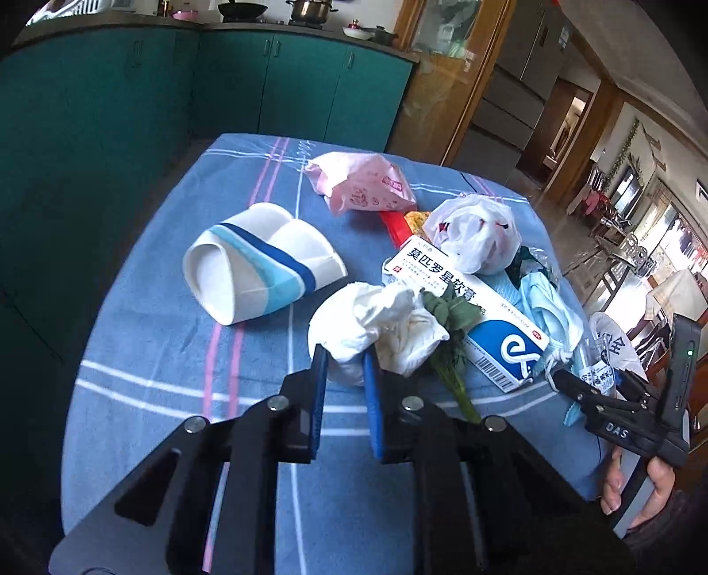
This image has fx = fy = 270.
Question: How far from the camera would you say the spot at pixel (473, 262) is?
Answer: I'd estimate 17.3 cm.

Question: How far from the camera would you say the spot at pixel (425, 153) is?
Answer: I'd estimate 130.0 cm.

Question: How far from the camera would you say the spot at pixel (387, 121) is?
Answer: I'd estimate 153.9 cm.

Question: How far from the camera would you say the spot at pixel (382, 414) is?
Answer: I'd estimate 7.5 cm.

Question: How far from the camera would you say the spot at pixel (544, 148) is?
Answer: I'd estimate 345.7 cm.

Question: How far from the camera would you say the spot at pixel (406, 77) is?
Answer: I'd estimate 130.1 cm.

